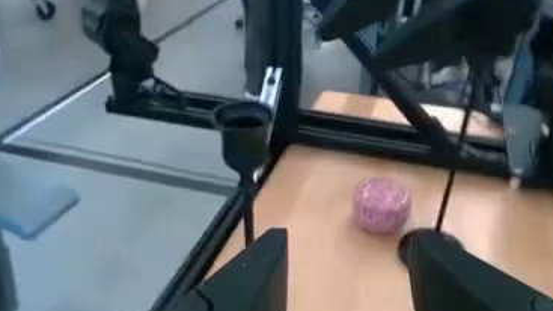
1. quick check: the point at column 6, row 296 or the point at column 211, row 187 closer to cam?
the point at column 6, row 296
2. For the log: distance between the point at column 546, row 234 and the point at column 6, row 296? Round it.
31 in
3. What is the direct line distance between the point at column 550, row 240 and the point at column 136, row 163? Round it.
74 in
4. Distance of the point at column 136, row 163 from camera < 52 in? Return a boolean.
false
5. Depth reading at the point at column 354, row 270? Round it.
18 in
